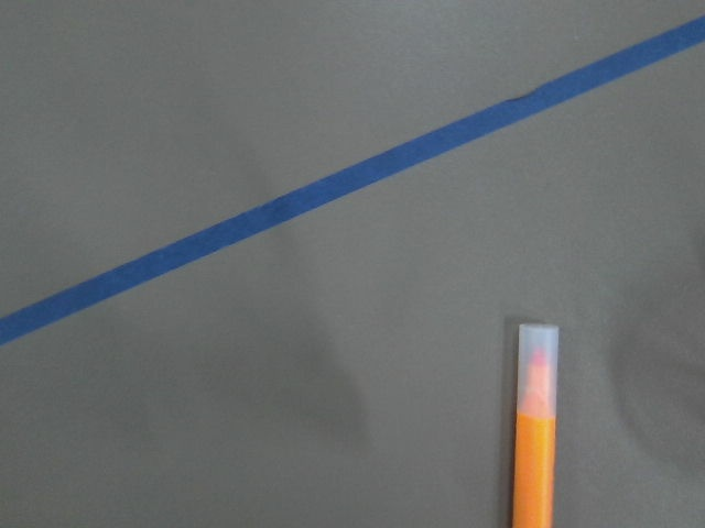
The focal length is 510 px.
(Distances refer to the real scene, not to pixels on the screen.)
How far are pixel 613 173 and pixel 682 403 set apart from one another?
0.339ft

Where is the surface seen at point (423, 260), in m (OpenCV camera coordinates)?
(0.030, -0.003, 0.214)

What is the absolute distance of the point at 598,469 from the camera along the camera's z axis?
0.716 feet

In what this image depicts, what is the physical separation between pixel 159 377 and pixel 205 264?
0.167ft

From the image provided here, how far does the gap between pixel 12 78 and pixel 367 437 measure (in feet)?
0.679

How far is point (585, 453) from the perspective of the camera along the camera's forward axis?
218 mm

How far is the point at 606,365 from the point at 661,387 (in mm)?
26

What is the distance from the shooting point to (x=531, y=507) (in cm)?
20.9

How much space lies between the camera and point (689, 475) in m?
0.220

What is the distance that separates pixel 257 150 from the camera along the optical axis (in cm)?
21.0

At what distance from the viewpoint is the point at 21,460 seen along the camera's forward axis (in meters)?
0.211

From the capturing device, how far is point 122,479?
213 mm

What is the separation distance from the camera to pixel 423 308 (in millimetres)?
214

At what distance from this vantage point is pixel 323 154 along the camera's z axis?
21.1 cm

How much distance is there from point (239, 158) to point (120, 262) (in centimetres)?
6.5

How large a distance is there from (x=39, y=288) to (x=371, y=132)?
151mm

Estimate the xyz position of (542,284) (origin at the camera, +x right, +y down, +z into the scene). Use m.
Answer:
(0.080, 0.008, 0.216)

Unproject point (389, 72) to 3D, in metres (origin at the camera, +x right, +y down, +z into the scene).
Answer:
(0.015, -0.080, 0.211)
